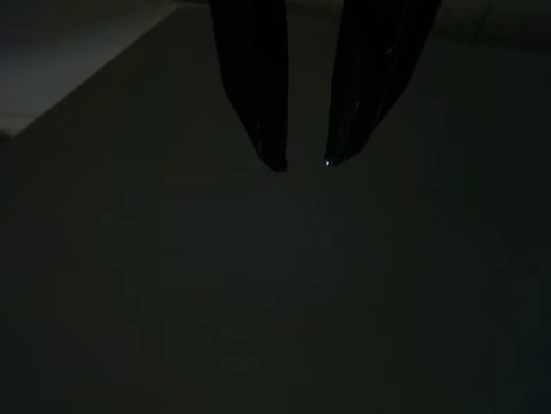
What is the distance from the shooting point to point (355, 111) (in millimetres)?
78

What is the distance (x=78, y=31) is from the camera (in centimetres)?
82.9
